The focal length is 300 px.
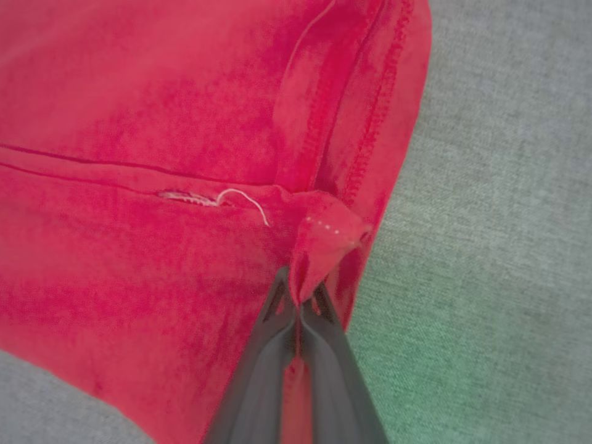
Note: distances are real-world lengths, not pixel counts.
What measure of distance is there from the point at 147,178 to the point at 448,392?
0.130 metres

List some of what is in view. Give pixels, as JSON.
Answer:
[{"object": "loose white thread", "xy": [260, 209]}]

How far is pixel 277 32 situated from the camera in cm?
10.7

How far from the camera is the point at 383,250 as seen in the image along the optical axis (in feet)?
0.347

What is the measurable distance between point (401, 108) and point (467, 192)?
0.037 metres

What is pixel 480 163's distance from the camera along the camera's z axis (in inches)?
4.20

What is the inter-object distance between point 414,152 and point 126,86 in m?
0.109

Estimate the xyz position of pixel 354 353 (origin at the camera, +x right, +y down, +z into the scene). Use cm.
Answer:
(2.0, 4.6, 10.5)

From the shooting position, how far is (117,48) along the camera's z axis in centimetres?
11.4

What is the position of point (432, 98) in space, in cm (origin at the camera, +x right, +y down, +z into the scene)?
(4.9, -4.4, 10.9)

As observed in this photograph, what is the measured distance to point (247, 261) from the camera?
10.5 cm

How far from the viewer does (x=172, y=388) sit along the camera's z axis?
108 millimetres

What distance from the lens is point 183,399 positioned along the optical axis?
0.107 metres

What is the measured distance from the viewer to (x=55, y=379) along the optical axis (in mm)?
116

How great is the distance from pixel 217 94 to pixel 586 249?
14.1 cm
